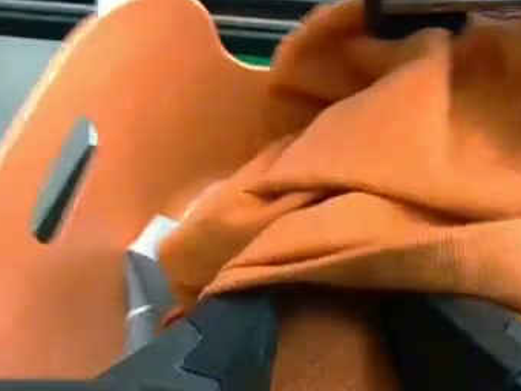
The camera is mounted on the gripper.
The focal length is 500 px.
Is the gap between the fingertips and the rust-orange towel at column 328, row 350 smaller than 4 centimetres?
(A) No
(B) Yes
B
